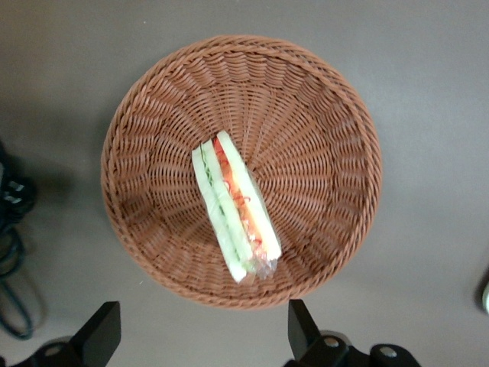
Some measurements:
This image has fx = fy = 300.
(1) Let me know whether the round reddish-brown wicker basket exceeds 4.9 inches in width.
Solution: yep
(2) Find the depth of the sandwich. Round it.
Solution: 11 inches
